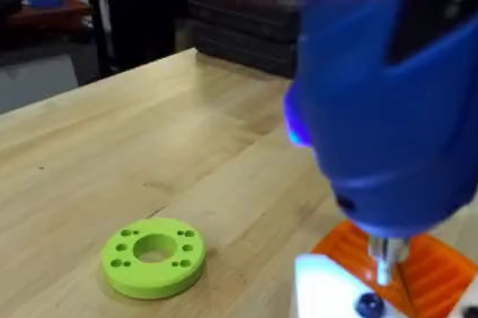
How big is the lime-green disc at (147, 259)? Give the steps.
Real span ≈ 8.6 cm
Endpoints: (102, 259), (203, 259)
Apparent span = 203 − 102 = 101 px
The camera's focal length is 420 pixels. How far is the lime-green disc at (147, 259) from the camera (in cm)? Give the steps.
Distance from the camera = focal length × real span / apparent span = 420 × 8.6 / 101 = 35.8 cm
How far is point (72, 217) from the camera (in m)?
0.425
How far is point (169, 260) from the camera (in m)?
0.362
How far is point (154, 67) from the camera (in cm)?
76.1
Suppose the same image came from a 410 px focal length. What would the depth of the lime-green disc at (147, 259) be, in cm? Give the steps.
Distance from the camera = focal length × real span / apparent span = 410 × 8.6 / 101 = 34.9 cm
